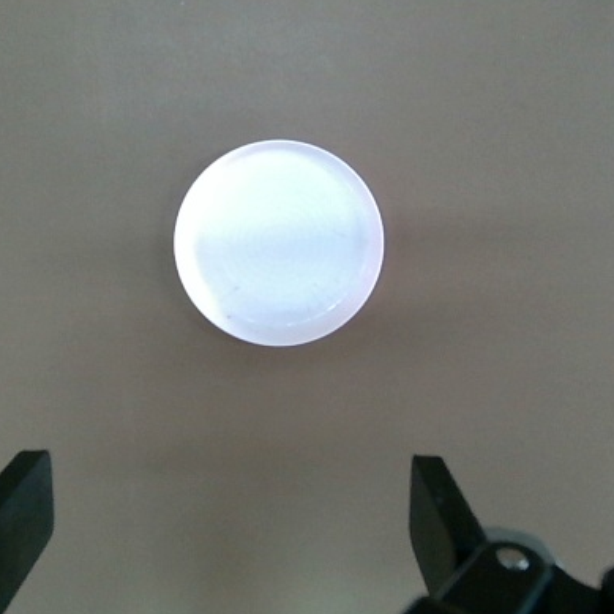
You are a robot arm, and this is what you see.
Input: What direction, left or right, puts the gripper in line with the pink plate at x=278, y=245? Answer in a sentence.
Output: Measured against the claw, the pink plate at x=278, y=245 lies right.
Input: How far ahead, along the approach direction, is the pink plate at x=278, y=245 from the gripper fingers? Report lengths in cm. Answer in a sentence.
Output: Measured along the approach axis, the fingertips are short of the pink plate at x=278, y=245 by 39.4 centimetres.
